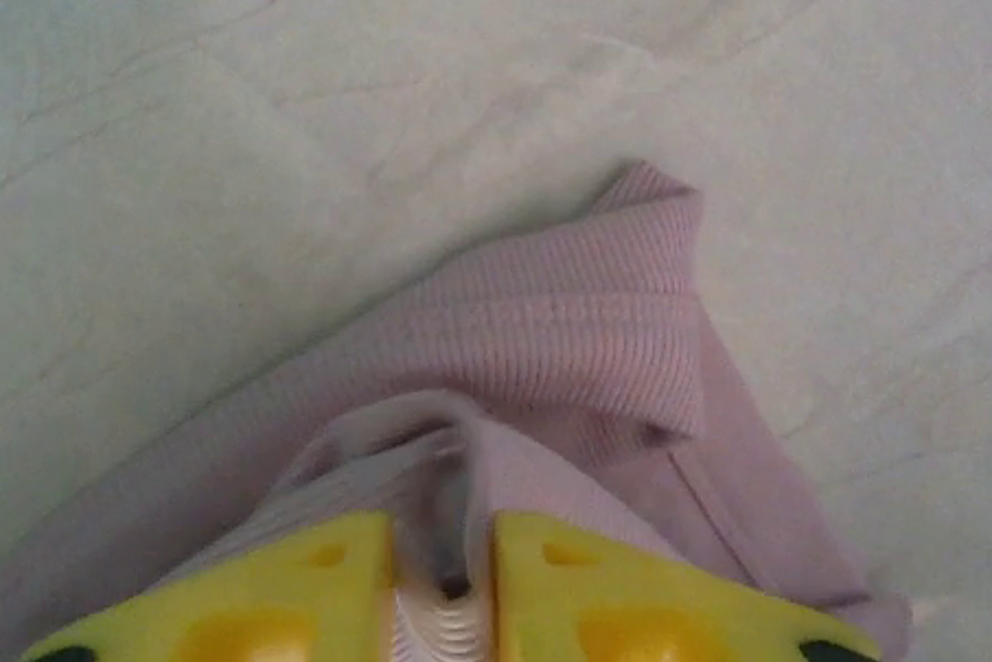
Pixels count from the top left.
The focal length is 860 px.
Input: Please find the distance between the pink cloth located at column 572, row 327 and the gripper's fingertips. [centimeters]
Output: 7.2
